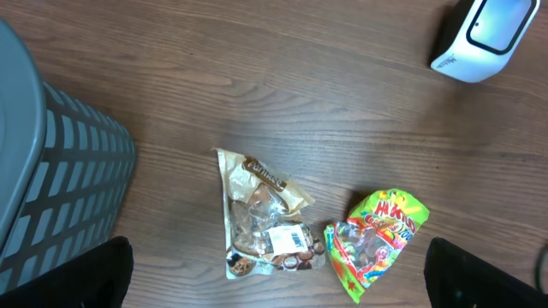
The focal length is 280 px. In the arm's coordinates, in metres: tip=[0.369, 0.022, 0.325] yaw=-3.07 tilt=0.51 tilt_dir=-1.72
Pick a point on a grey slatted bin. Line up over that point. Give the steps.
Grey slatted bin: pixel (67, 148)
Going straight down, the gripper lands at: (248, 186)
Offset right in the picture ≈ -0.144 m
Offset up in the picture ≈ 0.041 m
Picture right, in the arm's axes = (cos(yaw), sin(yaw)) = (cos(-3.07), sin(-3.07)) = (-0.997, -0.072)
Picture up, in the arm's axes = (-sin(yaw), cos(yaw)) = (0.072, -0.997)
Move = offset right × picture right + offset up × picture up = -0.144 × (-0.997, -0.072) + 0.041 × (0.072, -0.997) = (0.147, -0.031) m
Target = tip + move = (0.369, 0.022) + (0.147, -0.031) = (0.516, -0.009) m
Length of the move = √(0.147² + (-0.031)²) = 0.150 m
Lined up already (within 0.02 m)? 0.150 ≥ 0.02, so no
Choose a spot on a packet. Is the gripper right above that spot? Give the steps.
Packet: pixel (368, 239)
Going straight down, the gripper lands at: (248, 186)
Offset right in the picture ≈ 0.172 m
Offset up in the picture ≈ -0.076 m
Picture right, in the arm's axes = (cos(yaw), sin(yaw)) = (cos(-3.07), sin(-3.07)) = (-0.997, -0.072)
Picture up, in the arm's axes = (-sin(yaw), cos(yaw)) = (0.072, -0.997)
Move = offset right × picture right + offset up × picture up = 0.172 × (-0.997, -0.072) + (-0.076) × (0.072, -0.997) = (-0.177, 0.063) m
Target = tip + move = (0.369, 0.022) + (-0.177, 0.063) = (0.192, 0.085) m
Length of the move = √((-0.177)² + 0.063²) = 0.188 m
Lined up (within 0.02 m)? 0.188 ≥ 0.02, so no
